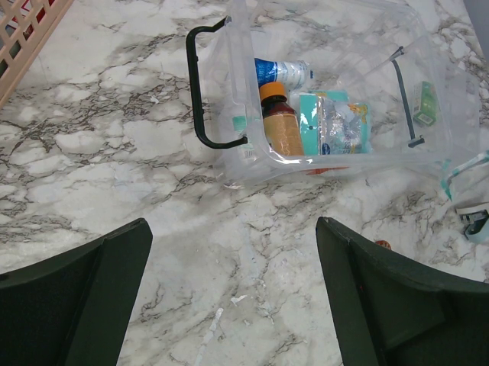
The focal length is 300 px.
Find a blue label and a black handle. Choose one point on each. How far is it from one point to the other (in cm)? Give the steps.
Blue label: pixel (267, 69), depth ≈ 32.7 cm
Black handle: pixel (192, 59), depth ≈ 24.6 cm
Gap in the image plane ≈ 7.1 cm
Depth gap = 32.7 - 24.6 = 8.1 cm
Total distance = √(gap in the image plane² + depth gap²) = √(7.1² + 8.1²) = 10.8 cm
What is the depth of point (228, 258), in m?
0.310
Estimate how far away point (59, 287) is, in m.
0.076
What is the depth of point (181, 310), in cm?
28.2
